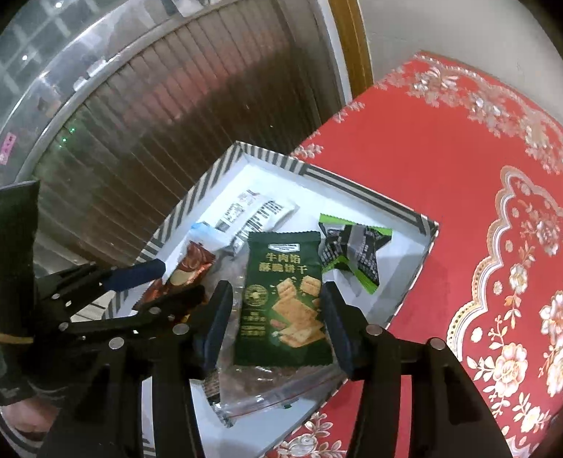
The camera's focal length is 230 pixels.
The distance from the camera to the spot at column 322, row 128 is 264 millimetres.
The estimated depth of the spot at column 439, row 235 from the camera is 159 millimetres.
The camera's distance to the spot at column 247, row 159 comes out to 262 millimetres.
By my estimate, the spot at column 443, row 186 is 177 millimetres from the camera.
